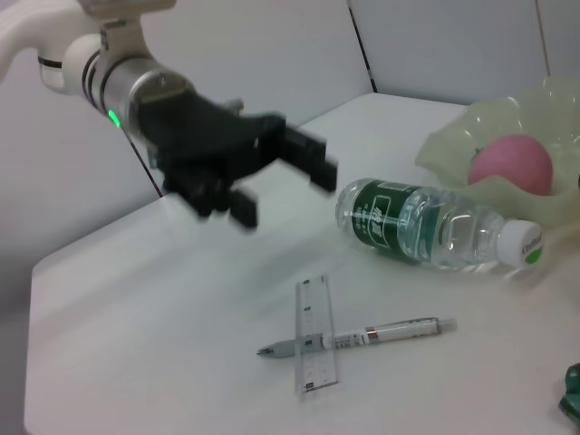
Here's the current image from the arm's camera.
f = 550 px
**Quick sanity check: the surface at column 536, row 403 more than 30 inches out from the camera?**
no

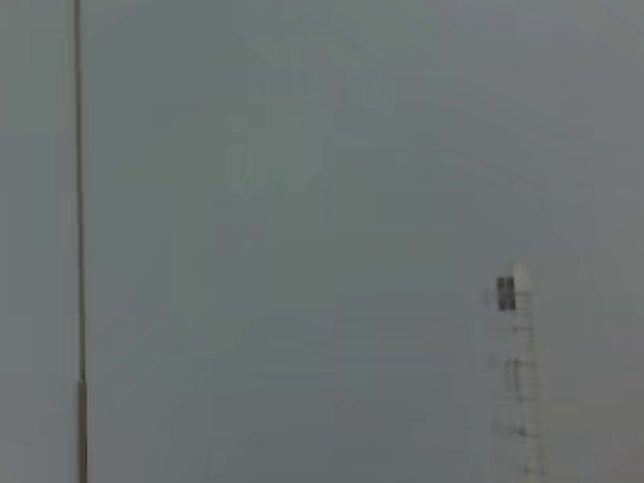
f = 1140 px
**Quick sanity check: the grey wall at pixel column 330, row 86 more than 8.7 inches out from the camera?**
yes

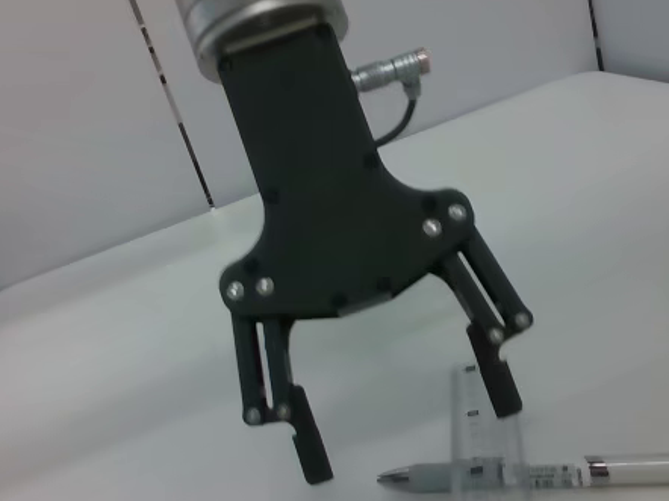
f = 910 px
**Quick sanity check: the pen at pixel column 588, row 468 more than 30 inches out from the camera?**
no

